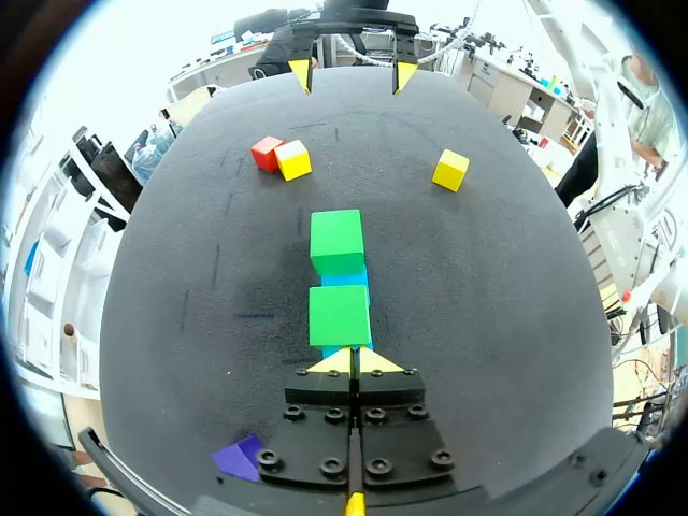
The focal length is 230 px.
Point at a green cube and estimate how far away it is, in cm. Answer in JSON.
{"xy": [338, 253], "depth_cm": 12.6}
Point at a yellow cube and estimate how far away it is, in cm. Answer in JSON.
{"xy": [453, 166], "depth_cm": 20.4}
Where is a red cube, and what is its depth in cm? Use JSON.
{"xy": [263, 149], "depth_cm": 21.7}
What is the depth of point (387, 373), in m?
0.082
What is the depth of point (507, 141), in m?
0.296
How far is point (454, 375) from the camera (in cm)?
14.6
